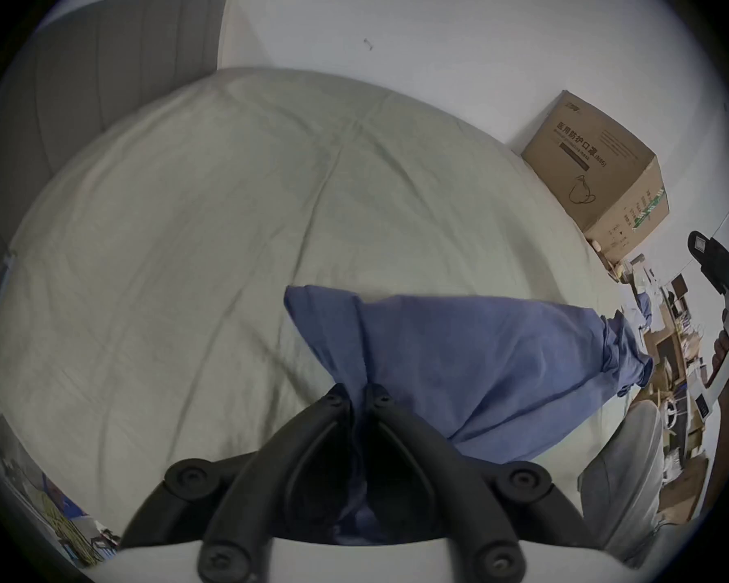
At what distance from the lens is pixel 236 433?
10.3 centimetres

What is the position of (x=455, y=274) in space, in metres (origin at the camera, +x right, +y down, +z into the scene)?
(0.091, -0.016, 0.220)

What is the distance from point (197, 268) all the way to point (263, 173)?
130 millimetres

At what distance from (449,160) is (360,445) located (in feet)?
1.55

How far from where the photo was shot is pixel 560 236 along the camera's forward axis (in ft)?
1.44

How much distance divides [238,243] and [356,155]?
20.8 centimetres

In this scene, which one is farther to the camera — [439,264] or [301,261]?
[439,264]

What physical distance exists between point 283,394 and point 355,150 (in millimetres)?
311

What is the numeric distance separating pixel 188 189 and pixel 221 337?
16.3 cm

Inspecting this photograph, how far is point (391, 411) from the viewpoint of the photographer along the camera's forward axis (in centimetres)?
8.0

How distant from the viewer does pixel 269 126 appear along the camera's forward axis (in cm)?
26.9

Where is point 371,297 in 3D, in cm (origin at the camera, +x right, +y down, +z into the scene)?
(0.5, 0.5, 17.6)

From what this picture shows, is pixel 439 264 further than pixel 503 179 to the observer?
No

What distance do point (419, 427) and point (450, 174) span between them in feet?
1.30

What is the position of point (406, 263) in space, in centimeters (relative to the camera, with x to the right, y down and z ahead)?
(3.7, -2.5, 20.5)

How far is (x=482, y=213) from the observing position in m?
0.31

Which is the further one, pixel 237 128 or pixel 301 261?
pixel 237 128

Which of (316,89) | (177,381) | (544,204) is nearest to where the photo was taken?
(177,381)

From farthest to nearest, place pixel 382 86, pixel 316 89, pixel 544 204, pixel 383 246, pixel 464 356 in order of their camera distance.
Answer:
pixel 382 86, pixel 544 204, pixel 316 89, pixel 383 246, pixel 464 356

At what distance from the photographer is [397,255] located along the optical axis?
0.678 feet

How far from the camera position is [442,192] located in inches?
11.86

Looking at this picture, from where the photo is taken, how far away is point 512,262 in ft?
0.89

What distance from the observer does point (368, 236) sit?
0.21 metres
